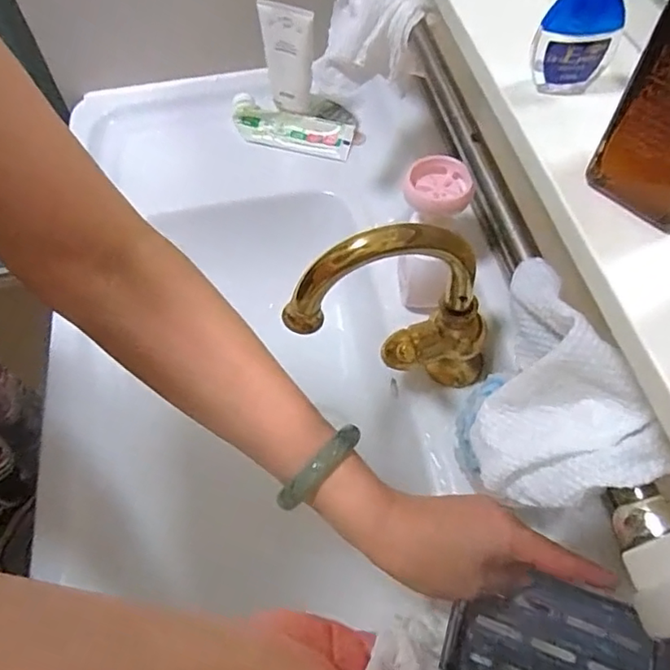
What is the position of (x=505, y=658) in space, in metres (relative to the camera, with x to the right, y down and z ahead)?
(0.103, 0.196, 0.367)

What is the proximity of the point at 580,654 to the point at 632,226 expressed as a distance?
0.881 ft

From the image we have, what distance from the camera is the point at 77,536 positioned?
20.37 inches

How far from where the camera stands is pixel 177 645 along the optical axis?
34.2 cm

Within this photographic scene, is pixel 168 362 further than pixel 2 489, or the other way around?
pixel 2 489

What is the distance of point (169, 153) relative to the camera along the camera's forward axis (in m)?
0.79

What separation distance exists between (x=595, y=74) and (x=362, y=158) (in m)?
0.50

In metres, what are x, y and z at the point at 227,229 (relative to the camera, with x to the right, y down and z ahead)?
(-0.151, -0.149, 0.786)

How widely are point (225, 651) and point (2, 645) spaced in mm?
127

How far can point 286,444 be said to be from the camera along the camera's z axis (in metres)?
0.34

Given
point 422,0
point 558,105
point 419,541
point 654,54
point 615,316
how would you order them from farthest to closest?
1. point 422,0
2. point 419,541
3. point 558,105
4. point 615,316
5. point 654,54

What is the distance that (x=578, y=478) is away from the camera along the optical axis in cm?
27.6

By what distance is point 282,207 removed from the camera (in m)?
0.77

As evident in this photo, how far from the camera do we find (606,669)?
0.36 meters

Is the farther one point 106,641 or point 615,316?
point 106,641

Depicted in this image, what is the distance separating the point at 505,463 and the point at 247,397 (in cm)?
14.8

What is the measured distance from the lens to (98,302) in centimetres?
33.5

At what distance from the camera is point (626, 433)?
275 millimetres

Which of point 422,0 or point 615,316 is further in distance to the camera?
point 422,0

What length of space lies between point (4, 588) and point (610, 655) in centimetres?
37.2

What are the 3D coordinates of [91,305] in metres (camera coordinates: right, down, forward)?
(-0.147, -0.018, 0.338)

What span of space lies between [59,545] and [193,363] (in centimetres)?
28.7

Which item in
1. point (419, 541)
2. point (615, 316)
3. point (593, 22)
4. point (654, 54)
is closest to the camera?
point (654, 54)
